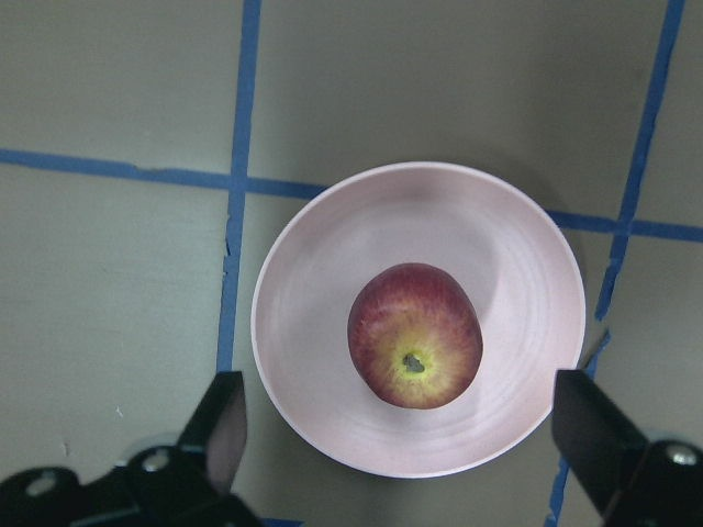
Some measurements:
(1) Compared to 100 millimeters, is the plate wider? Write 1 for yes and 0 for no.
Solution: 1
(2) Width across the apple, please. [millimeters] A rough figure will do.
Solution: 68 millimeters
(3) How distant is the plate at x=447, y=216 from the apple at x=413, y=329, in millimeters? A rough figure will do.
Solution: 83 millimeters
